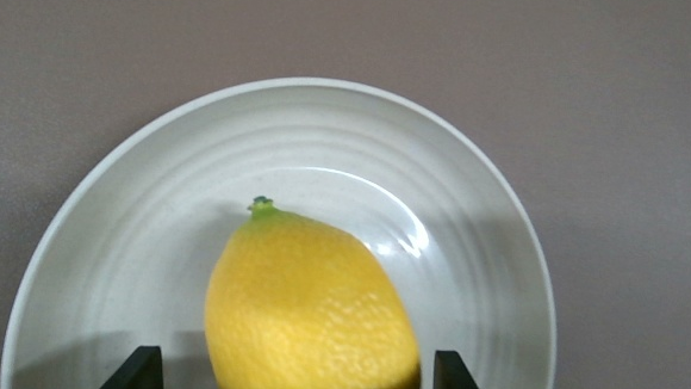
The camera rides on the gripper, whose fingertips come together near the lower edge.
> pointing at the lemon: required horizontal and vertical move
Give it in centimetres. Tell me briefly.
0.6 centimeters to the right and 3.2 centimeters up.
